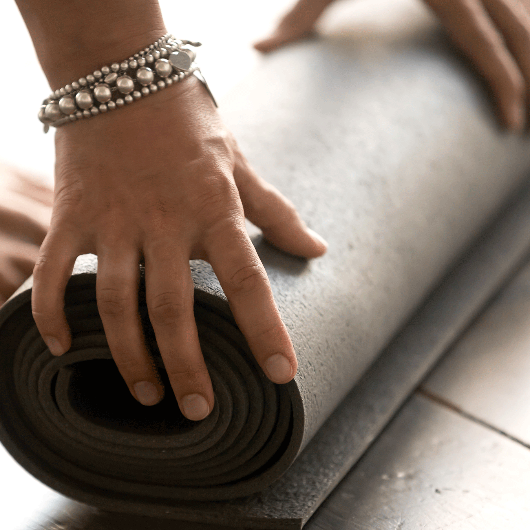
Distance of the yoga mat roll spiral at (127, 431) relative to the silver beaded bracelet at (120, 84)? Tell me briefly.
Roughly 13.6 centimeters in a straight line.
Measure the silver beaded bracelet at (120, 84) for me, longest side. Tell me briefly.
I'd put the silver beaded bracelet at (120, 84) at 6.8 centimeters.
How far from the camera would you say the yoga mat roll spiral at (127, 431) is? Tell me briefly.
The yoga mat roll spiral at (127, 431) sits about 41.8 centimeters away.
